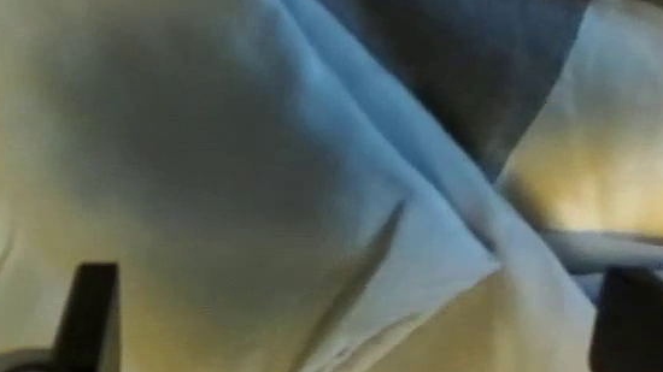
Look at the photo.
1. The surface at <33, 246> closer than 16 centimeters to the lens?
no
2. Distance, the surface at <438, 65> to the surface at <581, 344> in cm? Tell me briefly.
~7.2 centimeters
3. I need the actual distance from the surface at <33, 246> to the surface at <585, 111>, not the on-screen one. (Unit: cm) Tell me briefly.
The distance is about 13.6 centimeters.
